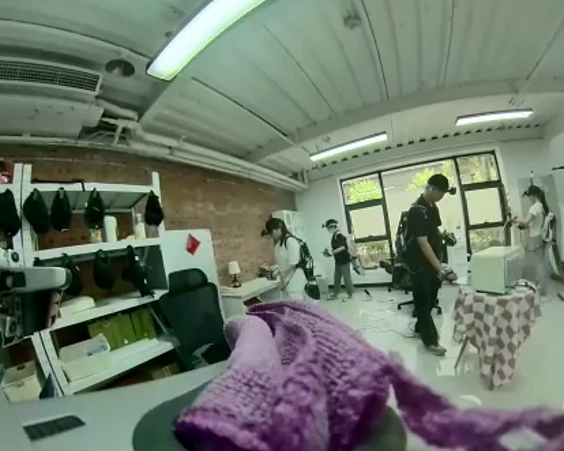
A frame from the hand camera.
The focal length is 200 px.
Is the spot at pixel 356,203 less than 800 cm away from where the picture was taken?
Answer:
yes
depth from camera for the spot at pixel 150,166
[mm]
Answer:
about 2380 mm
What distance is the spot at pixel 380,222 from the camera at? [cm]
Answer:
about 486 cm
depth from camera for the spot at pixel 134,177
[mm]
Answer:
about 2165 mm
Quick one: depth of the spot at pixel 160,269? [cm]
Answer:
about 164 cm
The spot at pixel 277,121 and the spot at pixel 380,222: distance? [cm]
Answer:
about 343 cm
